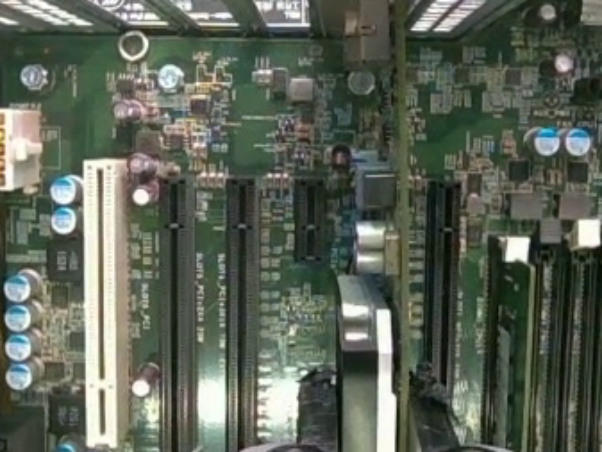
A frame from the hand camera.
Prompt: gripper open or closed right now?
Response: Can't tell from this view.

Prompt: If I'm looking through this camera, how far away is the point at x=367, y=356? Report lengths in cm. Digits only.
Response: 13.2

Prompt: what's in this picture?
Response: A close view of a green computer motherboard inside a case, with black and white expansion slots, capacitors, a card standing upright in the middle and memory slots at the right.

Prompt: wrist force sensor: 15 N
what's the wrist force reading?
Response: 15 N

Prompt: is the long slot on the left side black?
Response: No, the long slot on the left is white.

